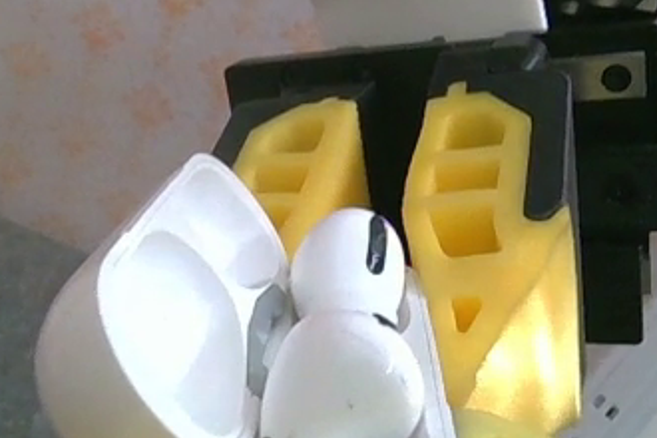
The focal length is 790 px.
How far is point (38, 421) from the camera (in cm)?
59.9
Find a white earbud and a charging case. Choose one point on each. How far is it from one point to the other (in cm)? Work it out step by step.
White earbud: at (341, 405), depth ≈ 7.4 cm
Charging case: at (160, 339), depth ≈ 7.5 cm
Offset in the image plane ≈ 1.8 cm
Depth offset = 7.5 - 7.4 = 0.1 cm
Total distance = √(offset in the image plane² + depth offset²) = √(1.8² + 0.1²) = 1.8 cm
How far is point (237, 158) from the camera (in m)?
0.15
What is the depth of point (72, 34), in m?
0.80
